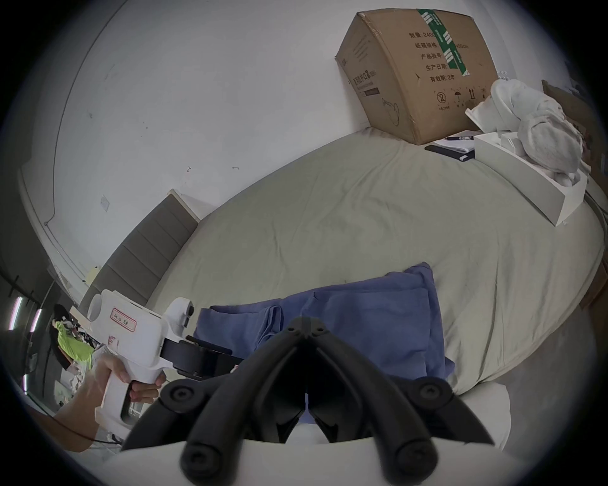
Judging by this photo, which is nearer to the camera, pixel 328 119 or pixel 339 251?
pixel 339 251

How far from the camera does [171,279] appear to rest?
725 millimetres

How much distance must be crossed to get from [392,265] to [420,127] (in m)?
0.513

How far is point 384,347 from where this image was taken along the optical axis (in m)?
0.154

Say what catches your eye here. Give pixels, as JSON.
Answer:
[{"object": "brown cardboard box", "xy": [418, 72]}]

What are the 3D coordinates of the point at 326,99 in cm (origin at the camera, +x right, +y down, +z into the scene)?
(13.5, -84.5, 83.7)

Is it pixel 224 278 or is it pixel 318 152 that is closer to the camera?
pixel 224 278

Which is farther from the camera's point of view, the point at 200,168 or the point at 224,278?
the point at 200,168

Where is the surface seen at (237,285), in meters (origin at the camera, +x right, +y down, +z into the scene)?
(-0.156, 0.100, 0.399)

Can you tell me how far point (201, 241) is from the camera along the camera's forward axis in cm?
85.5

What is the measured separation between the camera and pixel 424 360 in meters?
0.119

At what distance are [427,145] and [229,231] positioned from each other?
2.630 feet

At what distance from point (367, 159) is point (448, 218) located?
0.390 m

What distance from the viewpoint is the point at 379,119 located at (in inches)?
27.76

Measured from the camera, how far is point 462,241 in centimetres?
19.9

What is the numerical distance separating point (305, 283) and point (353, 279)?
0.276ft

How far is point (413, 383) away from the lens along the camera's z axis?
0.049 meters

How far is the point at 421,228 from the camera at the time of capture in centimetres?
25.8
